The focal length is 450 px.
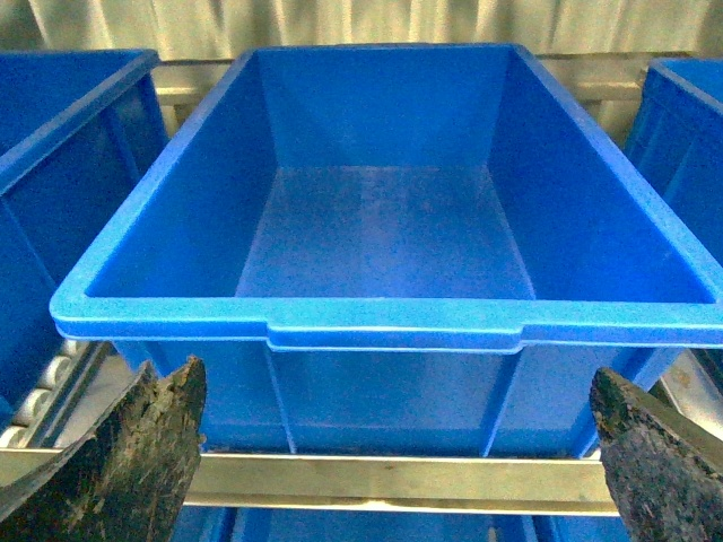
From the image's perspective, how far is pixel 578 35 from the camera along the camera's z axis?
3.371 feet

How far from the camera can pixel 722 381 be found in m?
0.384

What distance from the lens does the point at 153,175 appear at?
1.014ft

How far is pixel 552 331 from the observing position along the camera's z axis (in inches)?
8.05

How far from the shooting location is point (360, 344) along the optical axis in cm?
20.4

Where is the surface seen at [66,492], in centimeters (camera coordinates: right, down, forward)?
(-4.4, 3.2, 6.7)

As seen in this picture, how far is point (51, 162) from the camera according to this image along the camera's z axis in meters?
0.391

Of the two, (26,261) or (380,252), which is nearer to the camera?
(26,261)

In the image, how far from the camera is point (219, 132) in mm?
426

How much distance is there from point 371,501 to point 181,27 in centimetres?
109.9

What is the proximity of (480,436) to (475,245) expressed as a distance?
27.0cm

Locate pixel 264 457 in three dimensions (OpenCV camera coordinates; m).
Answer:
(-0.068, 0.128, 0.317)

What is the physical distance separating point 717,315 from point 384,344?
0.156m

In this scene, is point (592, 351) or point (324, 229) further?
point (324, 229)

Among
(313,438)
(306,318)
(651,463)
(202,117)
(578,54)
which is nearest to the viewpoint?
(651,463)

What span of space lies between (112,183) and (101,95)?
0.302 ft

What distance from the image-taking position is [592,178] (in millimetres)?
336

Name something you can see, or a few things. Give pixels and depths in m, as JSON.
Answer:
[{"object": "box", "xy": [384, 322], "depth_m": 0.202}]
